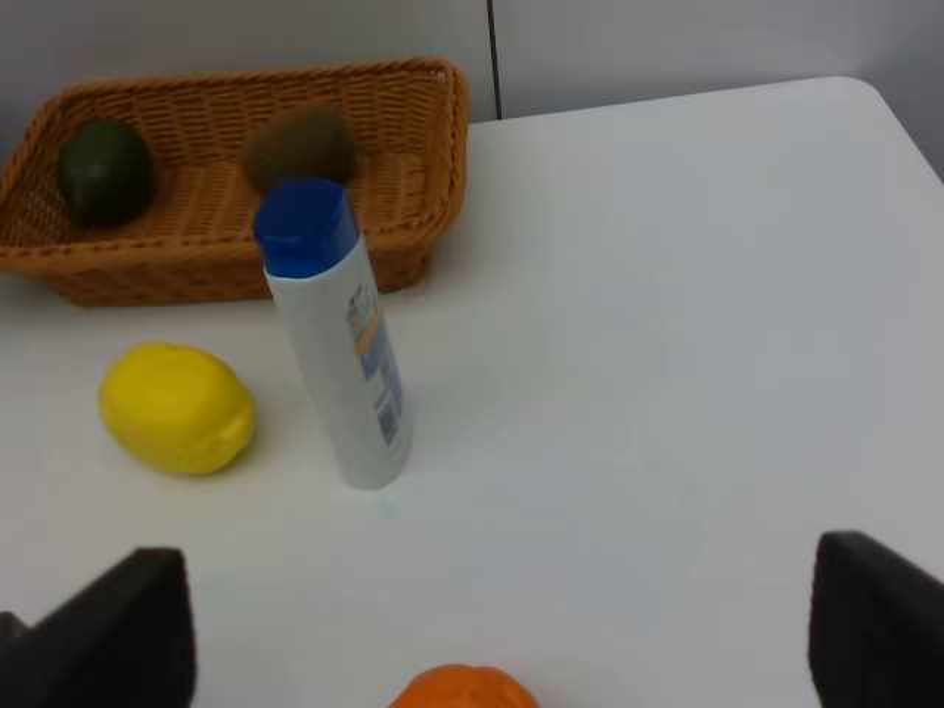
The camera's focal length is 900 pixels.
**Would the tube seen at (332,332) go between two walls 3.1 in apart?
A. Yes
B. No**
A. Yes

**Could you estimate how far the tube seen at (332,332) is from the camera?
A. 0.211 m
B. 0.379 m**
B. 0.379 m

